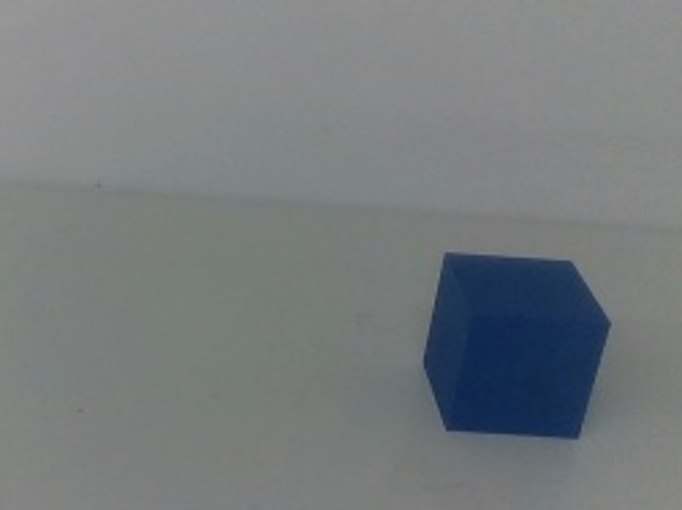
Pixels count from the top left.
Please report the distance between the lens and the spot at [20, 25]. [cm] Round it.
Approx. 61 cm
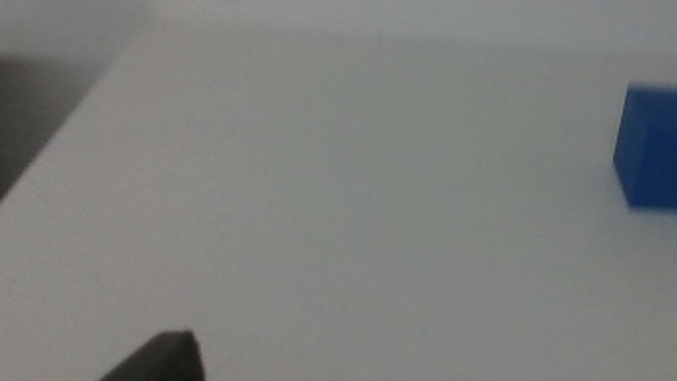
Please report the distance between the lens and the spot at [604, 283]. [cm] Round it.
Approx. 40 cm
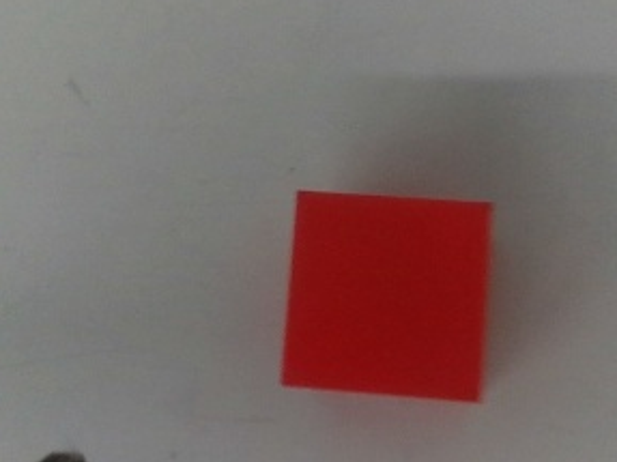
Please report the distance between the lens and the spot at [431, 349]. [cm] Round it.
Approx. 23 cm
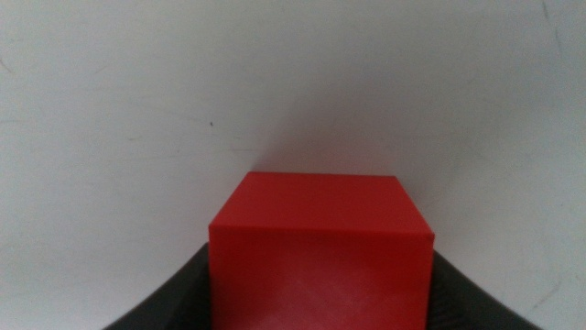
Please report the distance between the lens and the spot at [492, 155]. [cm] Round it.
Approx. 13 cm
